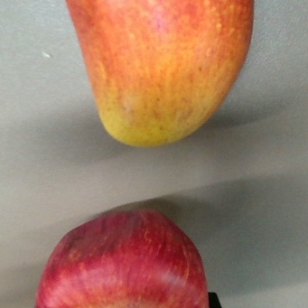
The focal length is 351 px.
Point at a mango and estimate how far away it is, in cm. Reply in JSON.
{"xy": [158, 42], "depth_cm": 10.1}
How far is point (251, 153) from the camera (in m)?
0.164
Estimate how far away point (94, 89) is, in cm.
12.3
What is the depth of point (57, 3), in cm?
14.6
